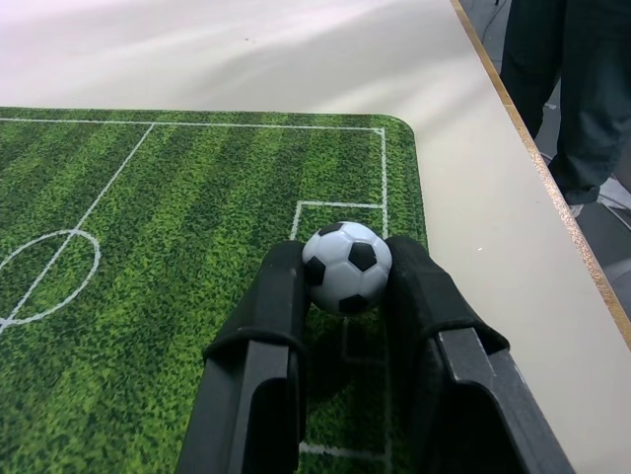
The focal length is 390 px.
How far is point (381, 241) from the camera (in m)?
0.09
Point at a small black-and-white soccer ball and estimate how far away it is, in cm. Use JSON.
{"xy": [345, 268], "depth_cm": 8.2}
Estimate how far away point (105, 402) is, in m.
0.09
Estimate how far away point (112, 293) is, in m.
0.11
